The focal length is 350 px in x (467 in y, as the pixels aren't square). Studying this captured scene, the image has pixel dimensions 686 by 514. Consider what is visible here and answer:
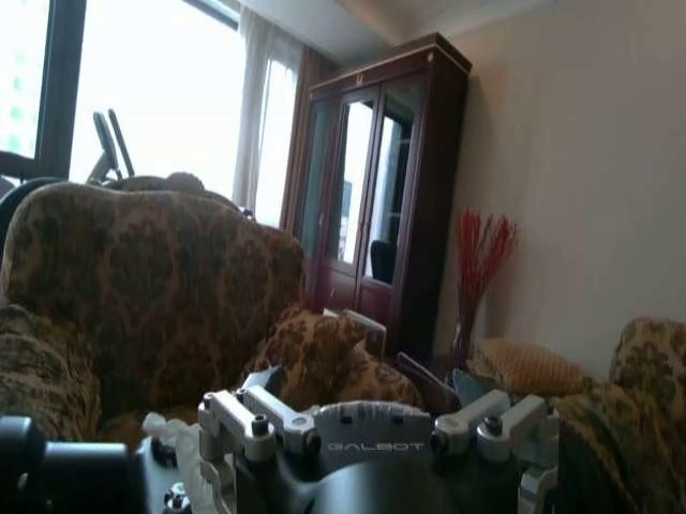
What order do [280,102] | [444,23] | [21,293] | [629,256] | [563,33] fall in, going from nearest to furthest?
[21,293], [629,256], [563,33], [444,23], [280,102]

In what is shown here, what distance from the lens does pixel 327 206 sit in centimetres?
314.4

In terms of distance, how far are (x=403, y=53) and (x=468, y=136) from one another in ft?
2.17

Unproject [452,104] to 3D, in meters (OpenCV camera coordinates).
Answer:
(0.755, -0.857, 2.481)

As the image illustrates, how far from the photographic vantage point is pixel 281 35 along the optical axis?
11.812 feet

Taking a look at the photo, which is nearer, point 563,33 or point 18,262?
point 18,262

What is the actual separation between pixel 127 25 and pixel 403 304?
9.308ft

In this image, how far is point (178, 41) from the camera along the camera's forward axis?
10.237 ft

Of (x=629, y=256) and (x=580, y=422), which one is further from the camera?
(x=629, y=256)

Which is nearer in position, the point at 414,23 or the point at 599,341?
the point at 599,341

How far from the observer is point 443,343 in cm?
254.5

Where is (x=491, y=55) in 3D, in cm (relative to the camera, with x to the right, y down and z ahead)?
(102.4, -111.4, 245.9)

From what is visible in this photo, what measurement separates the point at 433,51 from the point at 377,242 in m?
1.05

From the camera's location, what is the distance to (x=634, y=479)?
3.490ft

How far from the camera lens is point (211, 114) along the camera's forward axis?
11.004 ft

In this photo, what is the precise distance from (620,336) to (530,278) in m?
0.58

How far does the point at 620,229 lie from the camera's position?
179.6 centimetres

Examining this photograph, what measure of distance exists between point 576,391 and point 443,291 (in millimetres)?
1113

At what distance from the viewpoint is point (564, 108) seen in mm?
2047

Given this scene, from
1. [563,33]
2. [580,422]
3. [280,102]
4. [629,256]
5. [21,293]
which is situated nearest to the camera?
[21,293]

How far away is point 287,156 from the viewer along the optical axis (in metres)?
3.71

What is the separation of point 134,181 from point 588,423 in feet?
5.62

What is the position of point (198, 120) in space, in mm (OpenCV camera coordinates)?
(-1404, -1026, 3293)
